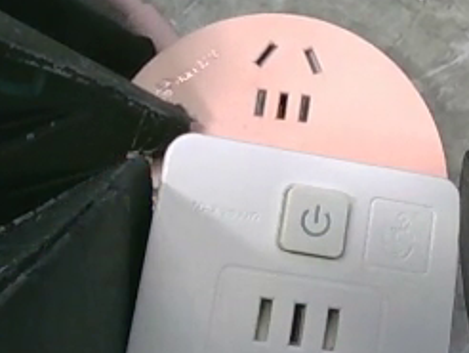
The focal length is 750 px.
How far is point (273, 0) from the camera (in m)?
0.25
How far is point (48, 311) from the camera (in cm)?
9.8
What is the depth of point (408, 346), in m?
0.14
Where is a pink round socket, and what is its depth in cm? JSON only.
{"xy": [288, 81], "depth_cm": 21.6}
